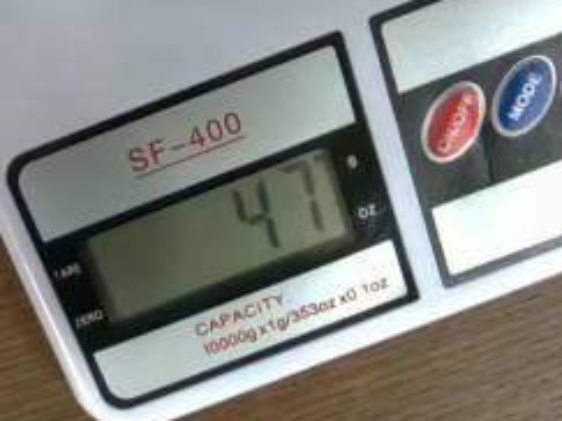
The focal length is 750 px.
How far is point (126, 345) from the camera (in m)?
0.155
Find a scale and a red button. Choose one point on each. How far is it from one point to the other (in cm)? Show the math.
Scale: at (336, 98), depth ≈ 14.5 cm
Red button: at (454, 119), depth ≈ 14.7 cm
Difference in the image plane ≈ 2.4 cm
Depth difference = 14.7 - 14.5 = 0.2 cm
Straight-line distance = √(difference in the image plane² + depth difference²) = √(2.4² + 0.2²) = 2.4 cm
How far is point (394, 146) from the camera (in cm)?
14.8
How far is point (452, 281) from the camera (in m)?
0.156
